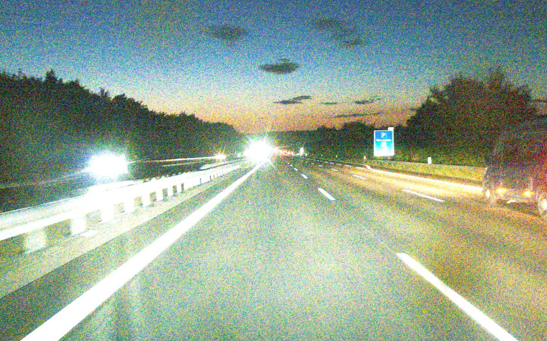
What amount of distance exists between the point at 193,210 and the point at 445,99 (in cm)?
4264

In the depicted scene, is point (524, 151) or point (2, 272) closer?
point (2, 272)

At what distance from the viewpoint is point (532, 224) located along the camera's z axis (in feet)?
44.4

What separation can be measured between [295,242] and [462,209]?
8335mm

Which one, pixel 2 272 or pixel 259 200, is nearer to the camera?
pixel 2 272

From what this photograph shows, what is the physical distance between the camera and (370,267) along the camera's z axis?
27.3 feet

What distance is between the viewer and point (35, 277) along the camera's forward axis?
25.3 ft

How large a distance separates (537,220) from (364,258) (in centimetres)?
735

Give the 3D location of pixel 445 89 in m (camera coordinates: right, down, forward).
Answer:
(15.48, -6.97, 54.51)

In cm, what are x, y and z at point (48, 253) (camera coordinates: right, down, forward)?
(-338, 118, 933)

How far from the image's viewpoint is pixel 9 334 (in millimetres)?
5236

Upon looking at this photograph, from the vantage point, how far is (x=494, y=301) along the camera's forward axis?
21.1 feet

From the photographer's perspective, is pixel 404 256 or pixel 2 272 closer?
pixel 2 272

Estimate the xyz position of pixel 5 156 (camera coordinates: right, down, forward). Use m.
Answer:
(-26.66, -1.34, 61.53)

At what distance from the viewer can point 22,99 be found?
7070 cm

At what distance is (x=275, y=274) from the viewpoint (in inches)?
313

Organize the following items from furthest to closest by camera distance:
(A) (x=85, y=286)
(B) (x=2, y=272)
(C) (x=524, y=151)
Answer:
(C) (x=524, y=151), (B) (x=2, y=272), (A) (x=85, y=286)

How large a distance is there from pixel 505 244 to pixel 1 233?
25.9 feet

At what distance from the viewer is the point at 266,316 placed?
5.78m

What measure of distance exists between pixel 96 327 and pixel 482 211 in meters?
13.4

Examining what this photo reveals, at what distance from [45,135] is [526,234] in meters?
71.1

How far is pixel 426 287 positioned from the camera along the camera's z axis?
712 centimetres

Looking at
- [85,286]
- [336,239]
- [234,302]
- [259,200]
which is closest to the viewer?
[234,302]
